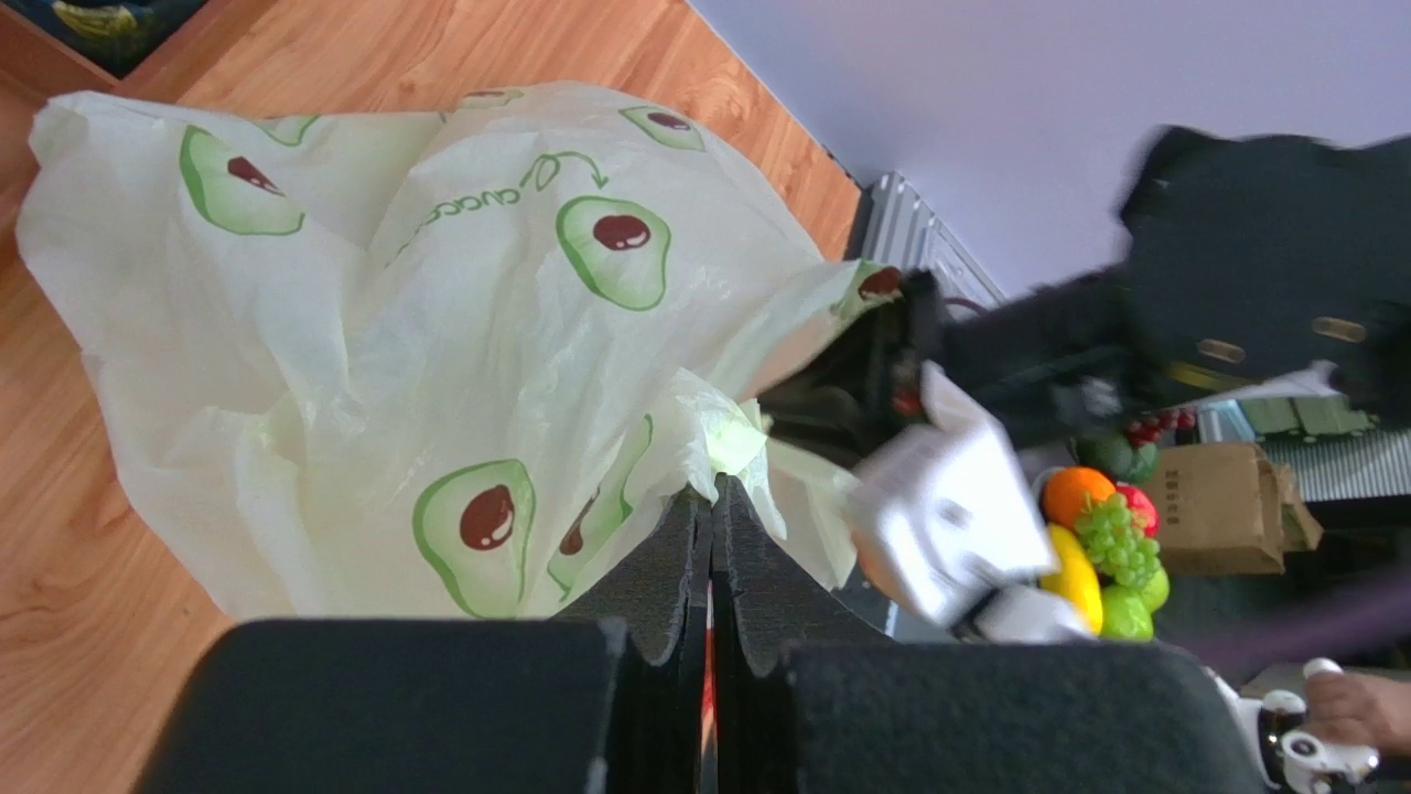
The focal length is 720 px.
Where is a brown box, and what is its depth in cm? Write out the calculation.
Location: (1237, 519)
Opposite edges: (1229, 444), (1234, 574)
Size in pixels = √((1234 − 1229)² + (574 − 444)²) = 130 px
True size ≈ 53.9 cm
Depth = focal length × true size / size in pixels = 720 × 53.9 / 130 = 298.5 cm
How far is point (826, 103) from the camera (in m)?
0.72
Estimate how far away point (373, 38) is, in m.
0.42
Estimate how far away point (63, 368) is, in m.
0.30
